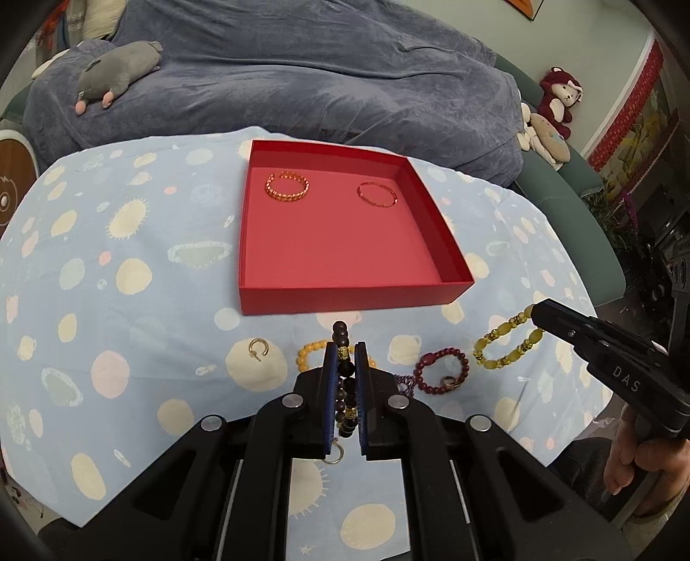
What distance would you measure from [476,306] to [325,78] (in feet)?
3.123

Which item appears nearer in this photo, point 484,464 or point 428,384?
point 484,464

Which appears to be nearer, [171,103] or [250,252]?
[250,252]

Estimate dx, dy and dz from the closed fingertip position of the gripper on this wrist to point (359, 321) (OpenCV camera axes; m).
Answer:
(0.014, 0.006, 0.133)

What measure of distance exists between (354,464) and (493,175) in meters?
1.252

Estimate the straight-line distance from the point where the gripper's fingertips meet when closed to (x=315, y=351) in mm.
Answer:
112

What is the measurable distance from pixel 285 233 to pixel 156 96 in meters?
0.802

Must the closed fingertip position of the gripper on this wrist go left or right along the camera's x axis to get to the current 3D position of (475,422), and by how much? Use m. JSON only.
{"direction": "right", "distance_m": 0.037}

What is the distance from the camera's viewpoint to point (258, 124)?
2.287ft

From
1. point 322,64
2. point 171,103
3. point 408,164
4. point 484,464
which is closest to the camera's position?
point 484,464

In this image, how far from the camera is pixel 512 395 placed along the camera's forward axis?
259 mm

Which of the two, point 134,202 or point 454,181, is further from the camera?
point 454,181

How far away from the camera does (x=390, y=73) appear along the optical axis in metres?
0.940

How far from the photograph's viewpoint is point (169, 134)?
0.617 metres

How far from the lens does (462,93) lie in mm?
965

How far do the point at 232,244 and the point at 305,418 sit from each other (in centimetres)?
24.2

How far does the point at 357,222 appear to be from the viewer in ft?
1.115

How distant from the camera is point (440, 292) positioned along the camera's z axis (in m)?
0.268

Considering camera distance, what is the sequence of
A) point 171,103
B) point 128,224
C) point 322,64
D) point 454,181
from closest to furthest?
point 128,224
point 454,181
point 171,103
point 322,64

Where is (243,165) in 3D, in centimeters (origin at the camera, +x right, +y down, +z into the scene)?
(-15.1, -17.0, 34.8)

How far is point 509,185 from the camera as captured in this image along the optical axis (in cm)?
107.7

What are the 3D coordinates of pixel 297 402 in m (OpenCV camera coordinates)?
(-0.015, 0.037, 0.075)

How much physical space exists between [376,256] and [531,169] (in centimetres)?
127.0

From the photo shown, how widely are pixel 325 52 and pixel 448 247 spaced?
110.4 cm

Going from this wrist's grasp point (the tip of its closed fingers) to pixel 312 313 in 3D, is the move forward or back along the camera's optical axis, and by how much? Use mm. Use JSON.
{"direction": "forward", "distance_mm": 124}

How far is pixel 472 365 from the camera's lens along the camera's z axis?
269 millimetres

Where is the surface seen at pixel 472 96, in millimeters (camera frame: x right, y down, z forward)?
(620, -901, 964)
